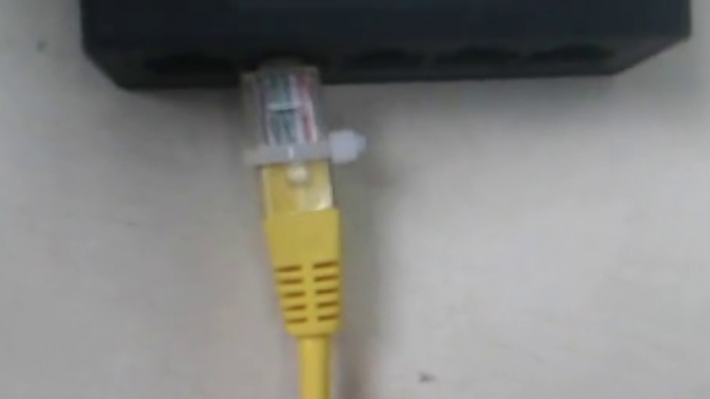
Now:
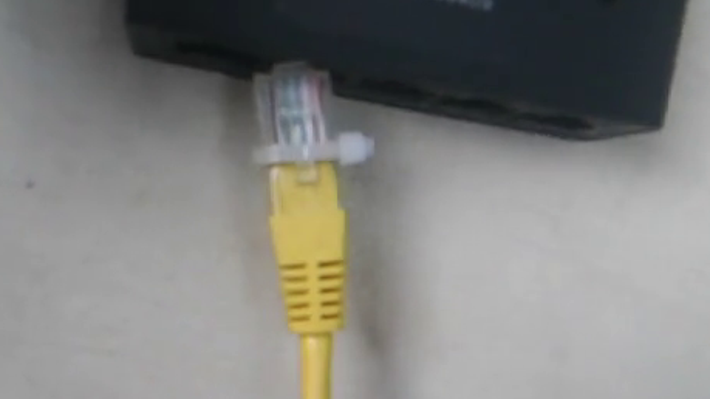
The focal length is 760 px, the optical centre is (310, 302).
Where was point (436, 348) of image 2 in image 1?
[490, 209]
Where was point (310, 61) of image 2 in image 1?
moved
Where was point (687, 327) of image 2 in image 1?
out of view
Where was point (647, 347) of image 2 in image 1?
out of view
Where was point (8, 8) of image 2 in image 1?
out of view
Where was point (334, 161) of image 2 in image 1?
moved
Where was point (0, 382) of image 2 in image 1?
[21, 257]
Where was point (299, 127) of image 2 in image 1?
moved
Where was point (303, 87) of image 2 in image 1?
moved
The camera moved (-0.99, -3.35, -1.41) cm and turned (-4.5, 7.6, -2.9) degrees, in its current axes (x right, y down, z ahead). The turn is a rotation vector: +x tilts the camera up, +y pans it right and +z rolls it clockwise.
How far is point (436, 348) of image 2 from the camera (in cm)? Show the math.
Same point in image 1: (490, 209)
Lens distortion: small
Without the rotation = (490, 209) rotated by (4.5, -7.6, 2.9) degrees = (394, 157)
Shift in y = 157 - 348 = -191 px
Pixels from centre = 157 - 302 = -145 px
Depth = (focal length × move down - pixels from centre × move ahead) / shift = (760 × (-3.35) - (-145) × (-1.41)) / (-191) = (-2546 - 204.45) / (-191) = -2750.45 / (-191) = 14.4 cm
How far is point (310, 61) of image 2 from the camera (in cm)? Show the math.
Same point in image 1: it moved, so can't triangulate
Depth by eye ≈ 11.0 cm
